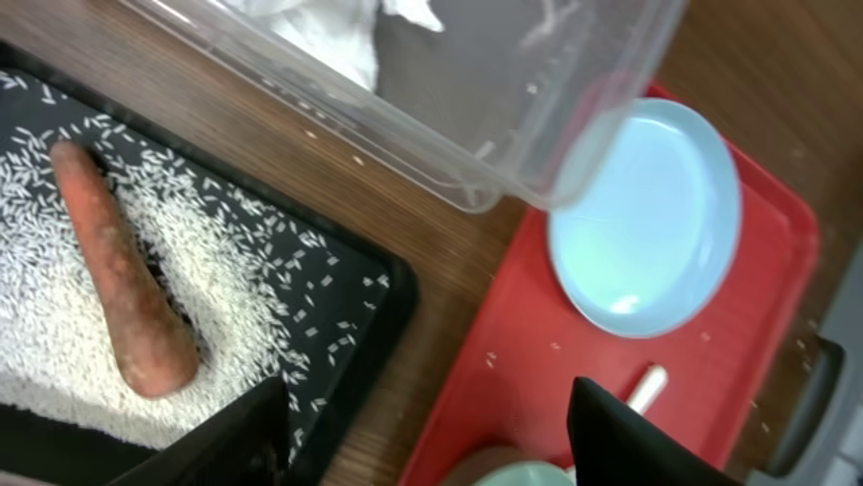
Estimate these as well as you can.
Before grasping the pale blue plate seen at (x=642, y=238), does the gripper need to go left? Answer yes or no.
no
Compared with the jaws, is the carrot seen at (x=151, y=336) on the left or the right? Tell me briefly.
That's left.
whats the distance gripper tips -> the red tray seen at (x=534, y=346)
Round it. Tell me briefly.
10in, roughly.
What's the range from the camera to the pale blue plate seen at (x=642, y=238)? Round it. Tell me briefly.
Depth: 14in.
